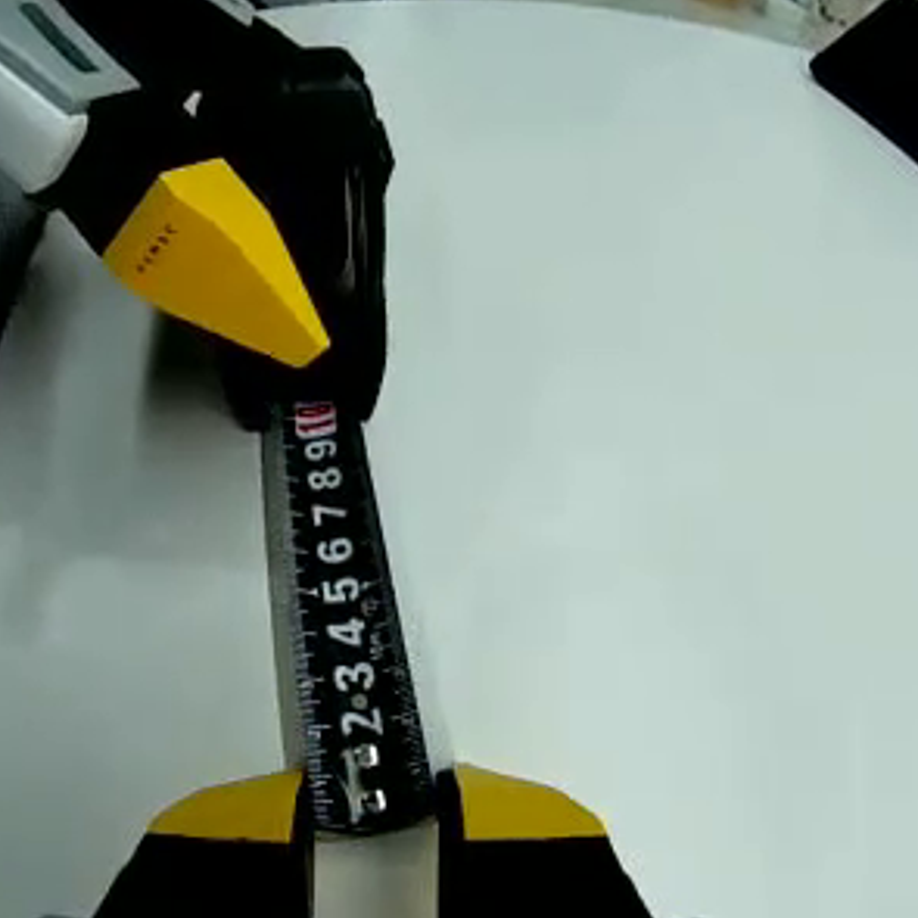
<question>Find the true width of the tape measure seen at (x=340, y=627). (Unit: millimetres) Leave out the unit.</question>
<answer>26</answer>
